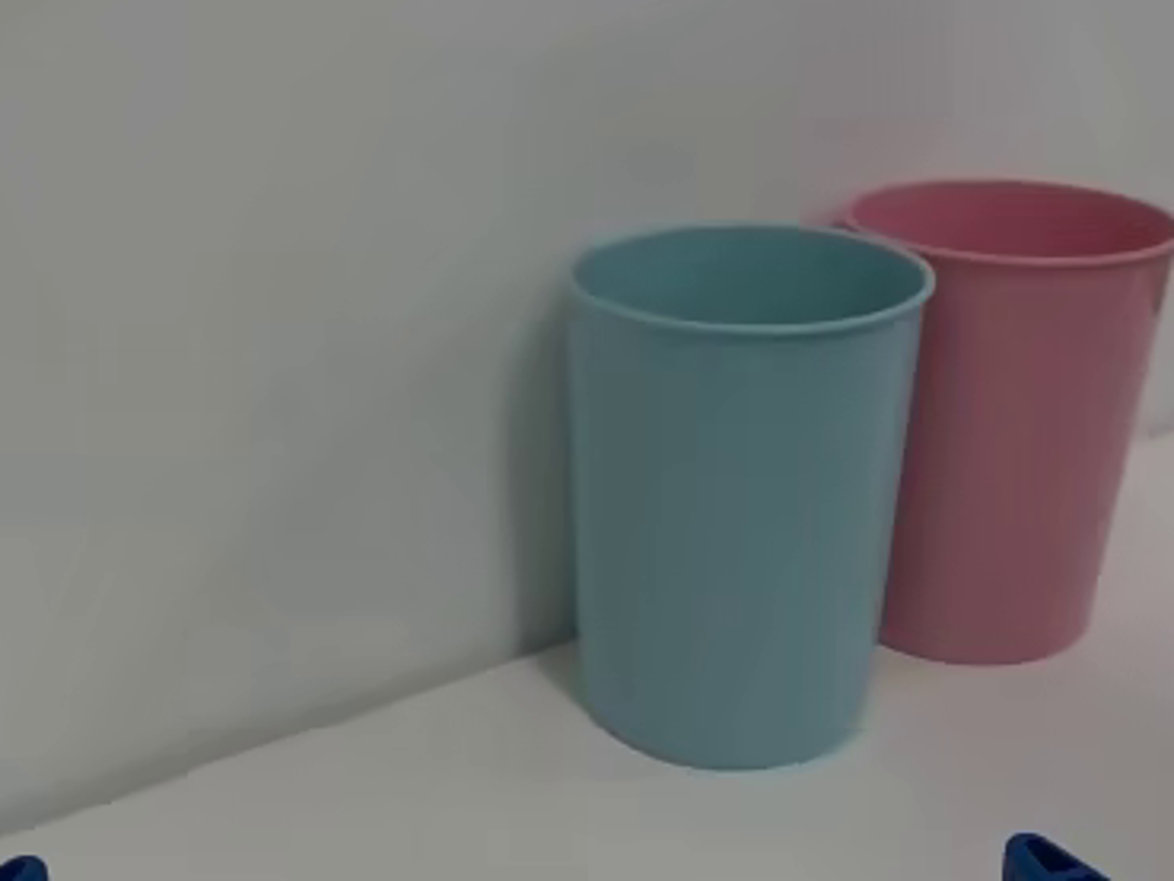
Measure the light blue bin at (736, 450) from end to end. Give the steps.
Physical size ≈ 26.7 cm
Endpoints: (750, 227), (750, 768)
Size in the image = 768 − 227 = 541 px
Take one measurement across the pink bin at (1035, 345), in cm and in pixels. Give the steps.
Physical size ≈ 26.3 cm
Endpoints: (1014, 182), (1014, 659)
Size in the image = 659 − 182 = 477 px
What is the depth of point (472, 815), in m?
0.578
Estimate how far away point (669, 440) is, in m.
0.532
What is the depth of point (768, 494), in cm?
53.5
